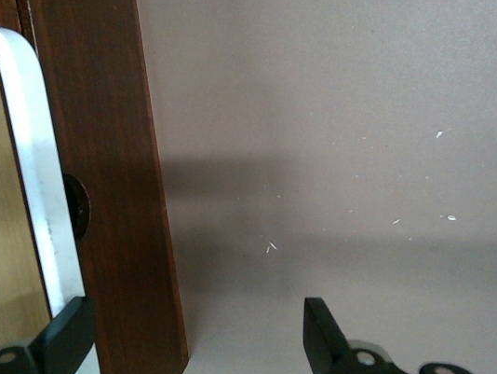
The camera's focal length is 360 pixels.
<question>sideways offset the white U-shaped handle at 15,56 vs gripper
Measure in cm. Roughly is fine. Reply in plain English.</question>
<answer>The lateral move that lines the hand up with the white U-shaped handle at 15,56 is 6 cm left.</answer>
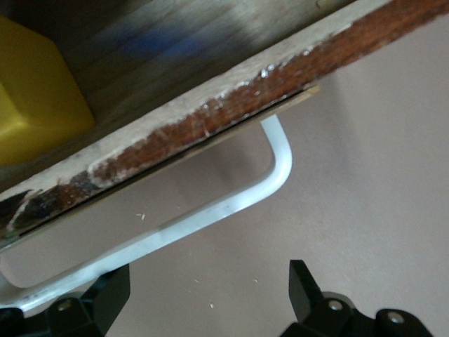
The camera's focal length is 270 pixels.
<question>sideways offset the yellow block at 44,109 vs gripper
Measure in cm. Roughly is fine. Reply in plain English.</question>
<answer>The lateral move that lines the hand up with the yellow block at 44,109 is 9 cm left.</answer>
